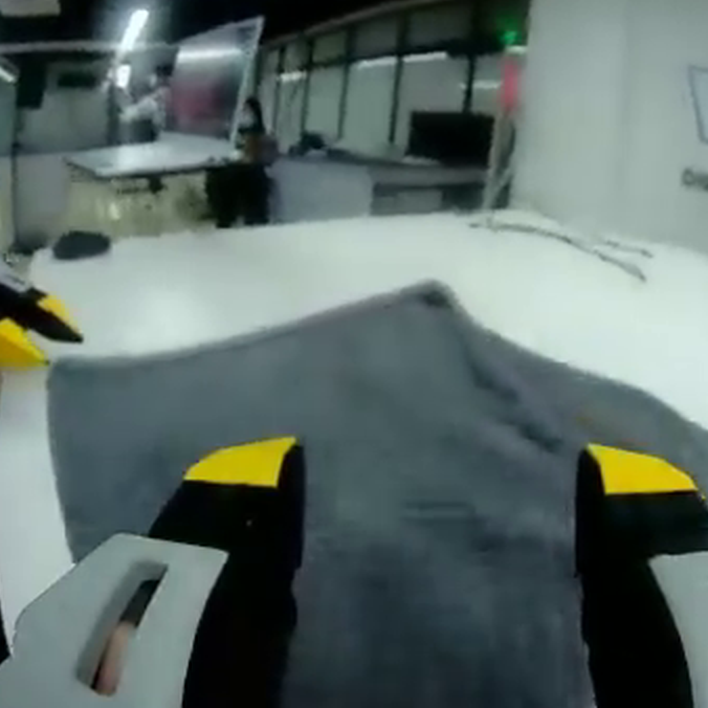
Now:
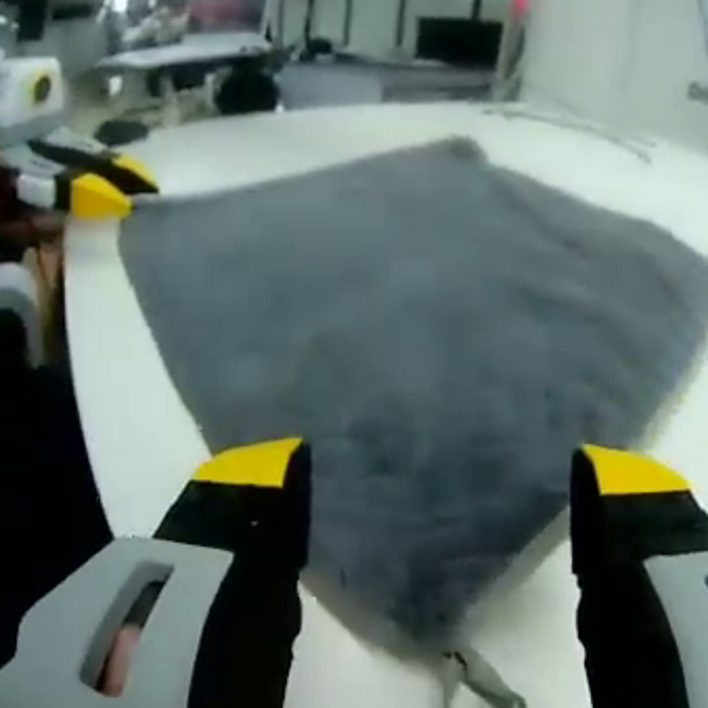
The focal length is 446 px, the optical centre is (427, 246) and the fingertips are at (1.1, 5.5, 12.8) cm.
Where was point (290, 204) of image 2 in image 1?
[229, 381]
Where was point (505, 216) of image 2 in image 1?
[473, 396]
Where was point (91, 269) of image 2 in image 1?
[16, 435]
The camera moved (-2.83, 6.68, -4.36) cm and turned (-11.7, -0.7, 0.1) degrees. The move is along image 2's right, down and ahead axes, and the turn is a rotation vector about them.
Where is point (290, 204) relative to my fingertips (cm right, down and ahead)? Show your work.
In image 1: (229, 381)
Lens distortion: too large to triangulate
Depth ~ 33.5 cm
Right of the camera ~ -10.7 cm
Down from the camera ~ -3.3 cm
Offset = (right, down, depth) - fingertips = (-10.7, -3.3, 33.5) - (1.1, 5.5, 12.8) = (-11.8, -8.8, 20.7) cm
Would the fingertips close on that exact spot? no
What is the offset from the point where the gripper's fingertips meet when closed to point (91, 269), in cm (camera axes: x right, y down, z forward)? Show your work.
In image 1: (16, 435)
Lens distortion: too large to triangulate
Depth ~ 23.7 cm
Right of the camera ~ -22.6 cm
Down from the camera ~ 1.5 cm
Offset = (right, down, depth) - fingertips = (-22.6, 1.5, 23.7) - (1.1, 5.5, 12.8) = (-23.7, -4.0, 10.9) cm
Would the fingertips close on that exact spot? no
